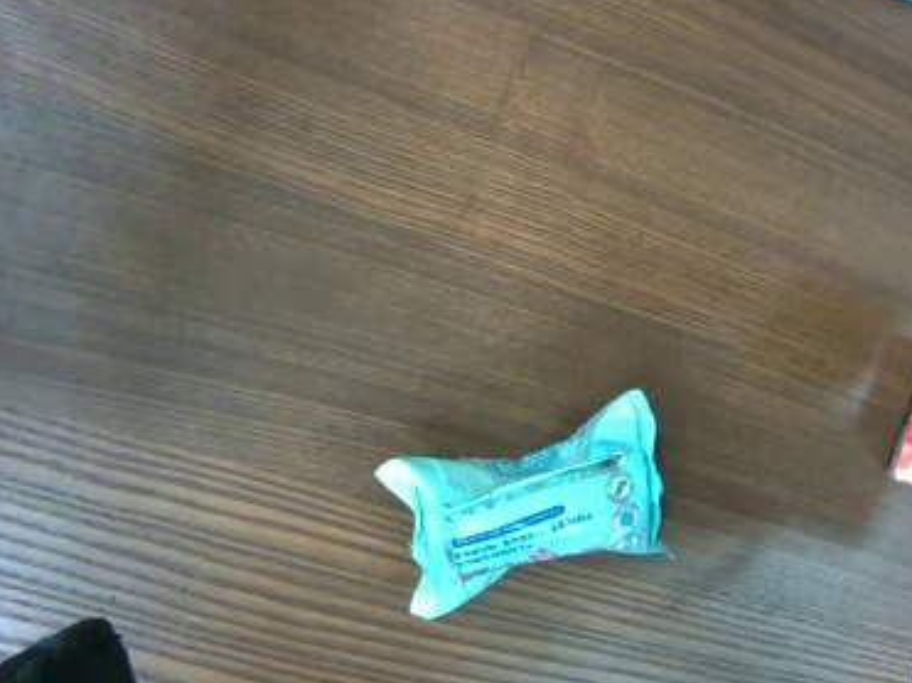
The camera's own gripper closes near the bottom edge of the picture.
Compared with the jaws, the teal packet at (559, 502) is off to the right.
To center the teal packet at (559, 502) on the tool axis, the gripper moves 1.1cm right and 12.2cm down.
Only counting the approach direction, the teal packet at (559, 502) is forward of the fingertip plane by 20.9cm.
